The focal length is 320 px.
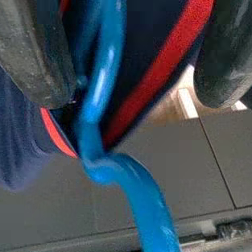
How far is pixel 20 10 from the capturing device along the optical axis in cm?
5.8

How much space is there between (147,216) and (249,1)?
0.053 meters

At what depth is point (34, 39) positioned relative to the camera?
0.064m

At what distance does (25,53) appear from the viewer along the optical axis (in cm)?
6.7

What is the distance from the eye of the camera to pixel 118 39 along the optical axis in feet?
0.287

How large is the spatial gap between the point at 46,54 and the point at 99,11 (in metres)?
0.028

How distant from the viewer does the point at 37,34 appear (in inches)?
2.51

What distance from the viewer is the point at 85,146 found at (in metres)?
0.095

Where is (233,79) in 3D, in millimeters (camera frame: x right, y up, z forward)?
(27, 12, 80)

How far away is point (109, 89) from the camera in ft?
0.310

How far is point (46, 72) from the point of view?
7.6 centimetres

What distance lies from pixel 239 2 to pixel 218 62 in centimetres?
1.8

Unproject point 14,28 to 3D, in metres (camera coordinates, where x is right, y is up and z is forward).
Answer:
(-0.022, 0.019, 0.061)
